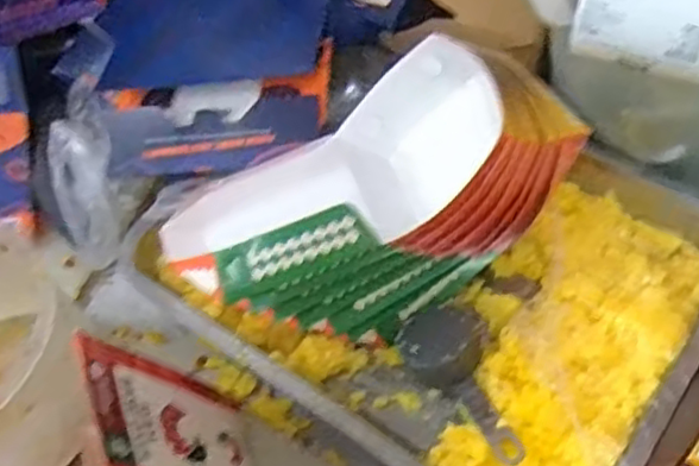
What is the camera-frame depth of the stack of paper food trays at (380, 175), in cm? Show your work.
Edge pixels: (226, 302), (539, 80)
True size parallel to the image plane ≈ 26.7 cm
Size in pixels = sqrt((539 - 226)^2 + (302 - 80)^2) = 384 px
Focal length ≈ 770 px
Distance = focal length * true size / size in pixels = 770 * 26.7 / 384 = 53.5 cm
